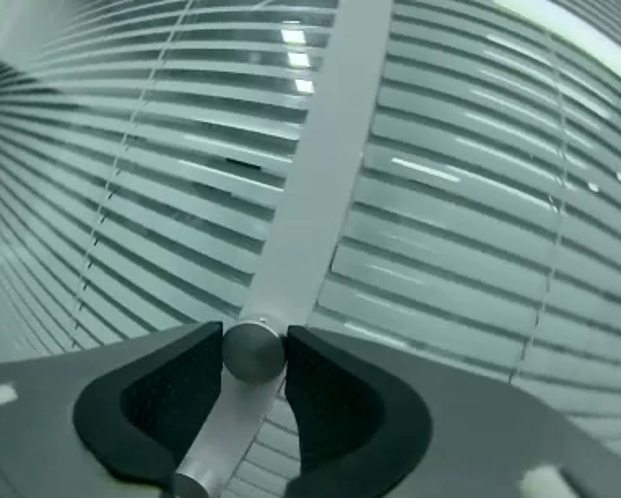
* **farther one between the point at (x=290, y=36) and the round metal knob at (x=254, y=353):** the point at (x=290, y=36)
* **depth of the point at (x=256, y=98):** 0.156 m
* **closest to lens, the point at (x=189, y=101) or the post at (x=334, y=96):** the post at (x=334, y=96)
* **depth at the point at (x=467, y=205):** 0.142 m
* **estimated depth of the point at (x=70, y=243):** 0.173 m
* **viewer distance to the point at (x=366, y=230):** 0.147 m
